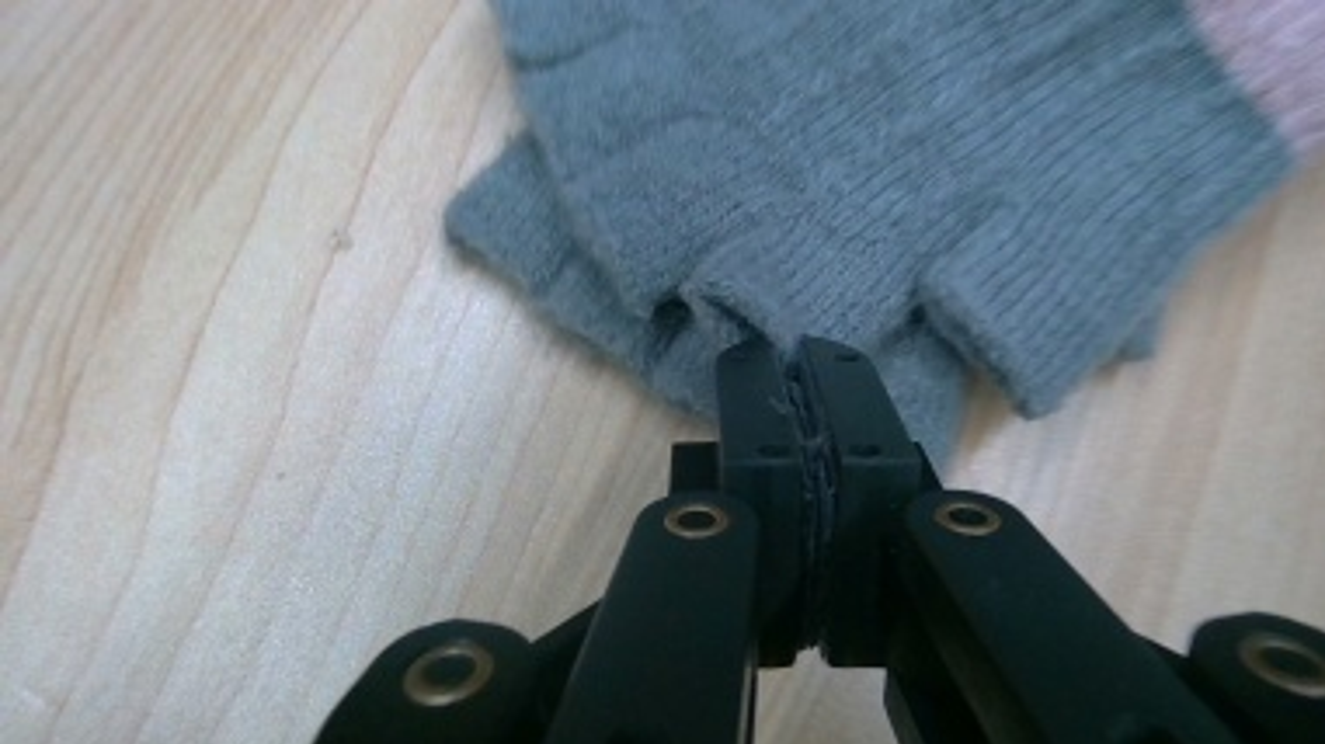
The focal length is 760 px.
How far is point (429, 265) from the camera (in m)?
0.130
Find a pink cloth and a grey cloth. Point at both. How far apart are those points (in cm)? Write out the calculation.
Pink cloth: at (1323, 57), depth: about 12.0 cm
Grey cloth: at (930, 182), depth: about 11.6 cm
Offset in the image plane: about 6.8 cm
Depth offset = 12.0 - 11.6 = 0.4 cm
Distance = sqrt(offset in the image plane^2 + depth offset^2) = sqrt(6.8^2 + 0.4^2) = 6.8 cm
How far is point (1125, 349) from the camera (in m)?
0.130
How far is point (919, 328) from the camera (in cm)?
11.7
